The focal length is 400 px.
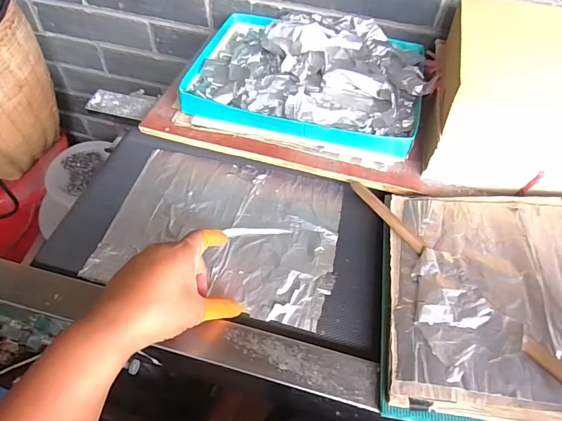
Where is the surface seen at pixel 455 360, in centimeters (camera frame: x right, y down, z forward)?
(14.2, 12.2, 32.7)

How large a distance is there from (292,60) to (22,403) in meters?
0.449

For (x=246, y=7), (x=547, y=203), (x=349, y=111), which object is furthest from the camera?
(x=246, y=7)

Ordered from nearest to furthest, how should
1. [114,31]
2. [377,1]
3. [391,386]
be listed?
[391,386]
[377,1]
[114,31]

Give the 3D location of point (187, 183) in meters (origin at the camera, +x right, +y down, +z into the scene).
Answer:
(-0.116, -0.034, 0.502)

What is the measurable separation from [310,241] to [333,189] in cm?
8.5

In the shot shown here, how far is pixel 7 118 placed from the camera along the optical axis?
0.704 metres

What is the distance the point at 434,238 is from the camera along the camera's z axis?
0.407m

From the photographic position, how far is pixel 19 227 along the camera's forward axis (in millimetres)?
866

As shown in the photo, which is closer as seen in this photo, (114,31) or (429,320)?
(429,320)

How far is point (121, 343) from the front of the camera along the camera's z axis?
0.298 m

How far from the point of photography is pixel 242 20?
63.6 cm

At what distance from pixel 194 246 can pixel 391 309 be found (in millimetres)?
187

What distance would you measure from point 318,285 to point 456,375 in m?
0.153

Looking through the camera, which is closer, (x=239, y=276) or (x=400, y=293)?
(x=400, y=293)

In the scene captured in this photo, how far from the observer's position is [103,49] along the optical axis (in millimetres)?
795

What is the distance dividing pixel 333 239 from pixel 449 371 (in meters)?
0.181

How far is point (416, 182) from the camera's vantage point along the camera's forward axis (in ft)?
1.566

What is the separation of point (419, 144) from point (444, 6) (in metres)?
0.208

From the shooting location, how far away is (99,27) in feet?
2.489

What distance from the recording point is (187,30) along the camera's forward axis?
0.703 meters

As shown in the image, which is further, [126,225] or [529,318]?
[126,225]

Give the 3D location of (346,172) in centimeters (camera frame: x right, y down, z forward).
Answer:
(7.8, -4.5, 48.3)
